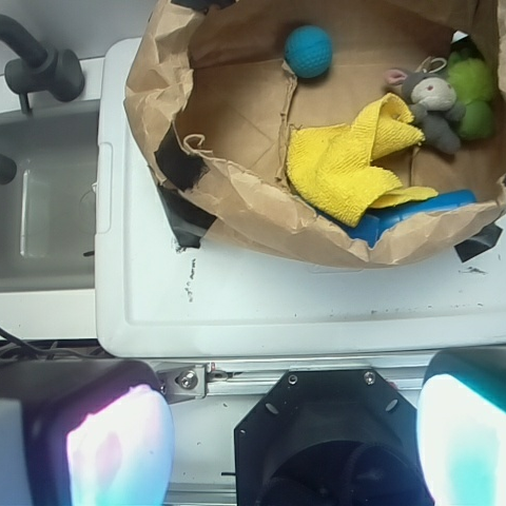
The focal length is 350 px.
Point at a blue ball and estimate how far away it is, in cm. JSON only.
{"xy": [307, 50], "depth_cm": 26.8}
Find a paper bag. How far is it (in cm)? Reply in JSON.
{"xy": [239, 200], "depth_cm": 17.2}
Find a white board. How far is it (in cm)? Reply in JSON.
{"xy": [329, 296], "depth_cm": 28.2}
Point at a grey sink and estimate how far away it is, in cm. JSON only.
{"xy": [24, 200], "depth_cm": 38.0}
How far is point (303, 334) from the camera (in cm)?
28.0
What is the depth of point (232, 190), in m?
0.171
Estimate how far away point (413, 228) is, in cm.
17.0
